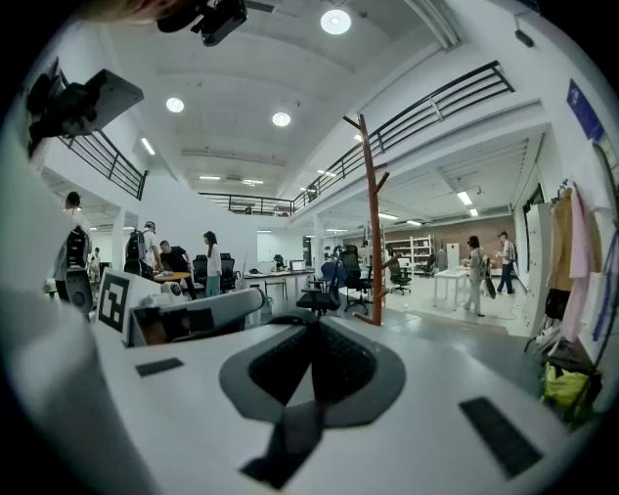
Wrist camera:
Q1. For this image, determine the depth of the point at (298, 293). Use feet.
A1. 11.0 ft.

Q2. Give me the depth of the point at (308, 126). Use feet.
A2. 12.7 ft.

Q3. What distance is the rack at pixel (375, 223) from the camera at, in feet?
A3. 1.7 ft.

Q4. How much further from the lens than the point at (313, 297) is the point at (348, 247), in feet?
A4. 3.3 ft.

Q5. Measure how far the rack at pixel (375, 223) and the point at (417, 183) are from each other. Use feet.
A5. 11.1 ft.

